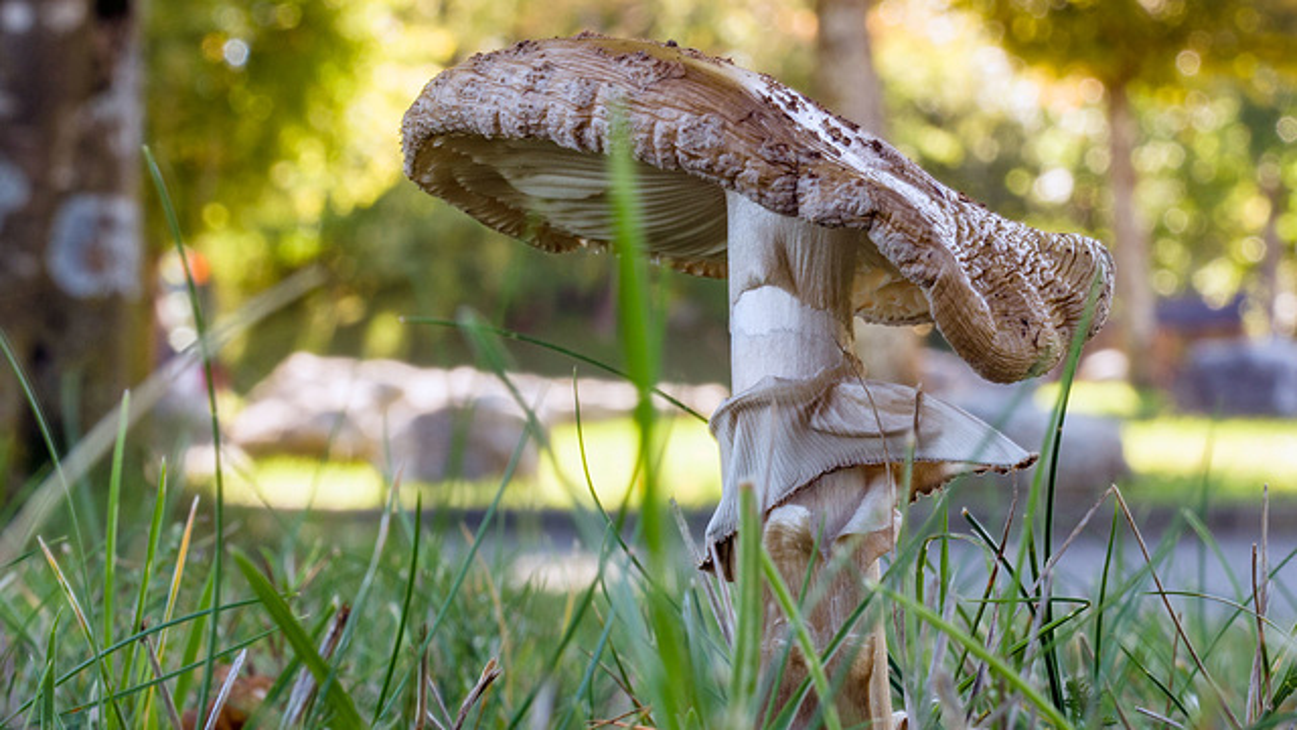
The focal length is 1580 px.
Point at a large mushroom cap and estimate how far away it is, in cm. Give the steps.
Location: (763, 157)
Endpoints: (428, 90), (1109, 297)
Apparent size = sqrt((1109 - 428)^2 + (297 - 90)^2) = 712 px
Real size: about 12.9 cm
Distance from the camera = focal length * real size / apparent size = 1580 * 12.9 / 712 = 28.6 cm
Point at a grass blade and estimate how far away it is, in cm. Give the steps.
Location: (114, 526)
Endpoints: (108, 668), (122, 394)
Apparent size = sqrt((122 - 108)^2 + (668 - 394)^2) = 274 px
Real size: about 4.8 cm
Distance from the camera = focal length * real size / apparent size = 1580 * 4.8 / 274 = 27.7 cm
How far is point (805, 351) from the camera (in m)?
0.294
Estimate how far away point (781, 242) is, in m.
0.294
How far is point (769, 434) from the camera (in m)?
0.291
